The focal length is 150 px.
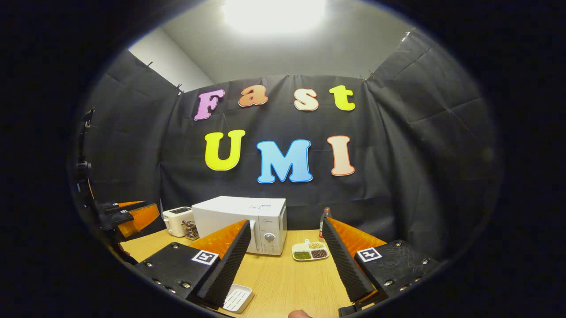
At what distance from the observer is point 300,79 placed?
38.61 inches

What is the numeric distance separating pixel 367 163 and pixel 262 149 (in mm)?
703

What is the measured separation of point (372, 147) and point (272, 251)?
91.5cm

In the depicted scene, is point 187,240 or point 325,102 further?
point 325,102

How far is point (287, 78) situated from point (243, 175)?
3.094ft

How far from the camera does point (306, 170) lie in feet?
2.844

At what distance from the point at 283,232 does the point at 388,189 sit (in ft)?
2.374

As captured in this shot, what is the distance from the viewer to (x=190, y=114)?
0.980 metres

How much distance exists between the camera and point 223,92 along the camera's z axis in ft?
3.256

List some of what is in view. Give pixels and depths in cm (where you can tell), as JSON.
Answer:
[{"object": "small white slotted tray", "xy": [237, 297]}, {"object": "white microwave oven", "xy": [236, 211], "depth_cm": 51.8}, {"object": "red label", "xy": [320, 233]}, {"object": "door handle", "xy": [254, 236]}, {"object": "white toaster", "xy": [177, 221], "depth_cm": 52.2}]

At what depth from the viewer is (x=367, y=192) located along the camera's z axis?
0.789 meters

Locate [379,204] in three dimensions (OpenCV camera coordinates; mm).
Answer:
(623, 319, 740)

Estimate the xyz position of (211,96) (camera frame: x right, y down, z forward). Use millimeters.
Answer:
(-635, -648, 994)

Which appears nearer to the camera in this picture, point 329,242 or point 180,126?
point 329,242

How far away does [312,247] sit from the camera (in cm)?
52.8

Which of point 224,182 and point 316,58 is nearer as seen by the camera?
point 224,182

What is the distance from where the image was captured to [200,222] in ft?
1.664

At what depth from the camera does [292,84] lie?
975mm
